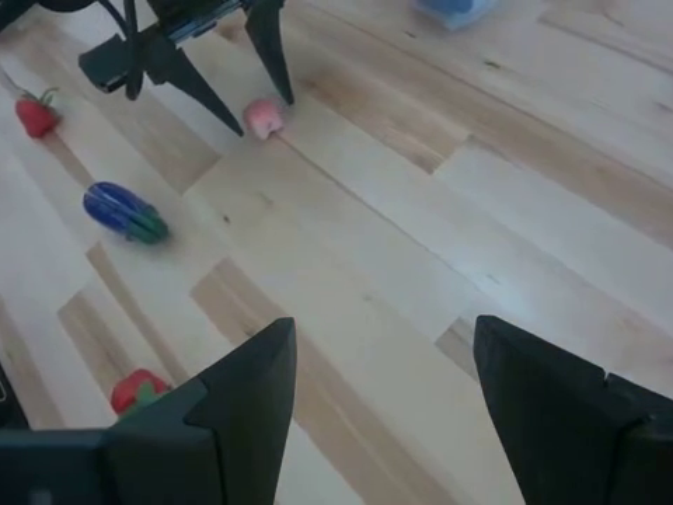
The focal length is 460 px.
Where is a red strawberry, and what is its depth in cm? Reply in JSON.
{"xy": [38, 117], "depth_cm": 42.8}
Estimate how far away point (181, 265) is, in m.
0.34
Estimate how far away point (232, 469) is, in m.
0.06
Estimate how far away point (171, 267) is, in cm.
34.2
